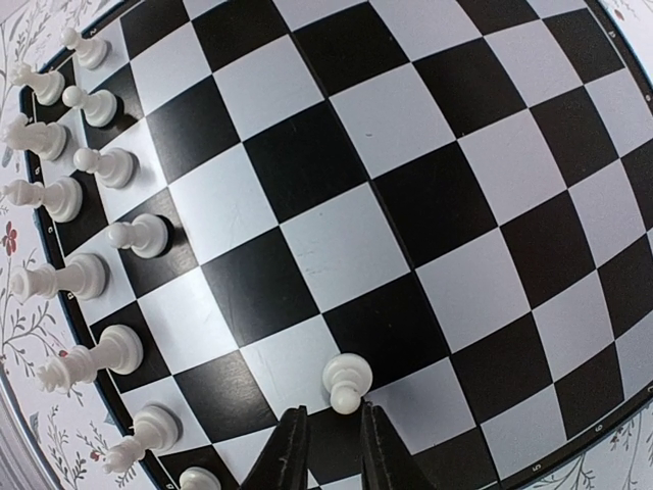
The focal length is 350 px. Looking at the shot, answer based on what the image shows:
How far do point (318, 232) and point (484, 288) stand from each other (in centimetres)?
5.7

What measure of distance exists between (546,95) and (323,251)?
0.099m

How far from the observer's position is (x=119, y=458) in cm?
8.6

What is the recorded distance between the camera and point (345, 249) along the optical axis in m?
0.109

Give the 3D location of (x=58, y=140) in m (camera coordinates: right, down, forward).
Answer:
(-0.119, -0.045, 0.117)

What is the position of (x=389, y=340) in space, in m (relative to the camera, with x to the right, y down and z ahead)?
(0.020, 0.031, 0.108)

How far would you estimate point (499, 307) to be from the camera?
0.343ft

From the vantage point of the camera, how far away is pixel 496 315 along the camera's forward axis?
4.12 inches

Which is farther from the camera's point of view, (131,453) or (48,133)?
(48,133)

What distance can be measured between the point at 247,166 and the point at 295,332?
57 millimetres

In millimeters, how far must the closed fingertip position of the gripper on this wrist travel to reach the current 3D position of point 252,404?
35

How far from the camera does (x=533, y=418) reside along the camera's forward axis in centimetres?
10.3

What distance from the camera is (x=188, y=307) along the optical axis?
0.376ft

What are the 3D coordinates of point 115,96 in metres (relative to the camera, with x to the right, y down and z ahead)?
(-0.089, -0.061, 0.119)

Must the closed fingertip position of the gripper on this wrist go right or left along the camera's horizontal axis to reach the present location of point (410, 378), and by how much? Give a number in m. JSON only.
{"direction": "right", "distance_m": 0.026}

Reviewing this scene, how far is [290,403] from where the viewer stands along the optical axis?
112mm

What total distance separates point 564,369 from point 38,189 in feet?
0.682

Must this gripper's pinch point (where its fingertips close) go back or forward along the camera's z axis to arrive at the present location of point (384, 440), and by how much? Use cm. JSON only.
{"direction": "back", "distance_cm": 2.1}

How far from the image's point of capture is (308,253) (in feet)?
0.363

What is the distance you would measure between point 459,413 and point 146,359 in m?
0.118

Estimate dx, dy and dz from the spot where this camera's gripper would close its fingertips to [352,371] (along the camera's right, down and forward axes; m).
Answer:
(0.006, -0.013, 0.010)

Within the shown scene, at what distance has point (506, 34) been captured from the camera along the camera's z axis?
10.3 cm

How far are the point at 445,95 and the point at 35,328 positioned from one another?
0.754ft
